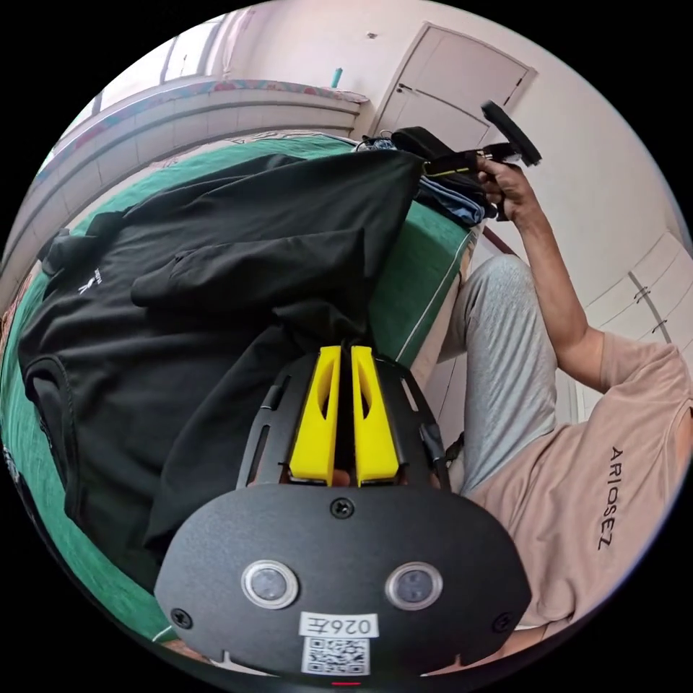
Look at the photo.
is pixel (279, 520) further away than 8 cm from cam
No
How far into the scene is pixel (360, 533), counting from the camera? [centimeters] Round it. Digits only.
4
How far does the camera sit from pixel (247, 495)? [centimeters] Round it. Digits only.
5
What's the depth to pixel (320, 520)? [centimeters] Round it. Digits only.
4
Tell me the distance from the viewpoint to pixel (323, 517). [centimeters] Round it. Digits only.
4
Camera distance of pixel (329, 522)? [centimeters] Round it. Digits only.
4
